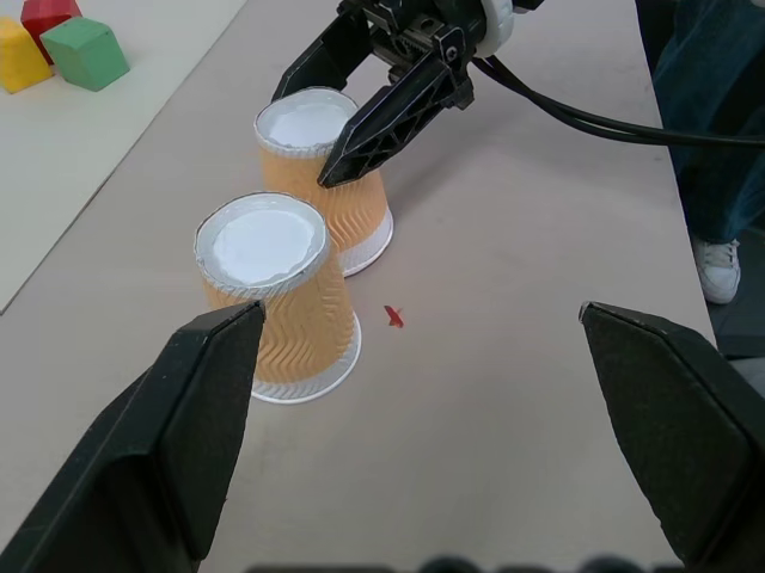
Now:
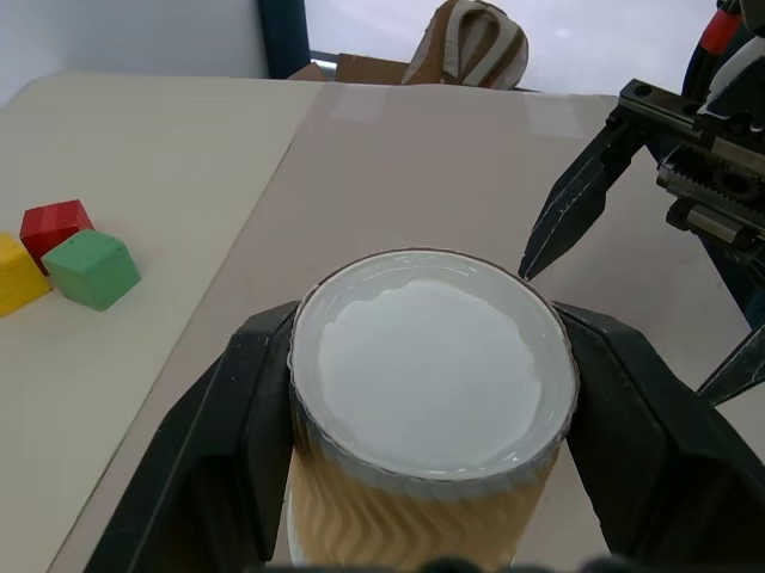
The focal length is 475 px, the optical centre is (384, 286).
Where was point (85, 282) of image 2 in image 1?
[78, 60]
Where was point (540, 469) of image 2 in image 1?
on the gripper
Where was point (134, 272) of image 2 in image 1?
[123, 61]
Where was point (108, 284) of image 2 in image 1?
[99, 67]
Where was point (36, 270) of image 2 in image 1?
[38, 53]
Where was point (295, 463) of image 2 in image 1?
on the gripper
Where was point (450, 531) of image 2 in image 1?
on the gripper
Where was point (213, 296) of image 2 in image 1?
[191, 84]
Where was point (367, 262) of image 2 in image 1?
moved
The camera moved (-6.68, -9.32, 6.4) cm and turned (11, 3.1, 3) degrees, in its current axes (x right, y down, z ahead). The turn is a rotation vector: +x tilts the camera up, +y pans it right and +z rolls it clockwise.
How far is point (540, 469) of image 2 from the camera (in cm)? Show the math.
Match in image 1: it moves with the camera, so can't triangulate
Estimated depth ≈ 7.3 cm
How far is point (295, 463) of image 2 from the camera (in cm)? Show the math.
Match in image 1: it moves with the camera, so can't triangulate
Estimated depth ≈ 8.4 cm
